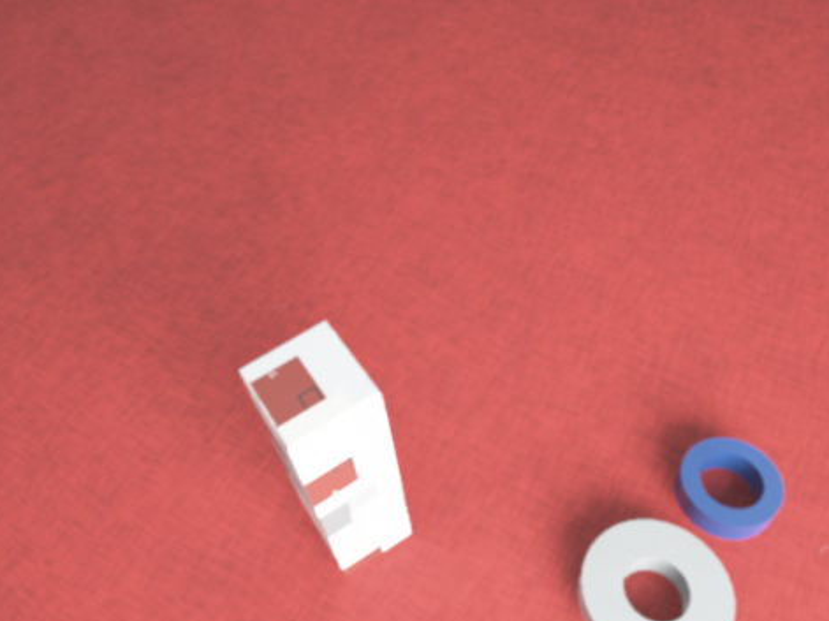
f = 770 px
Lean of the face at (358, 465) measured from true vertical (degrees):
0°
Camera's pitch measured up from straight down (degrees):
37°
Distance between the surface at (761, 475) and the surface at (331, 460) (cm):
24.4 cm
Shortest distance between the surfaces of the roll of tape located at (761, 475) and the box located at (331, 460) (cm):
14.9 cm
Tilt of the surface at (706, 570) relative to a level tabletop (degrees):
0°
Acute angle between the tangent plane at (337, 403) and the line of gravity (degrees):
89°
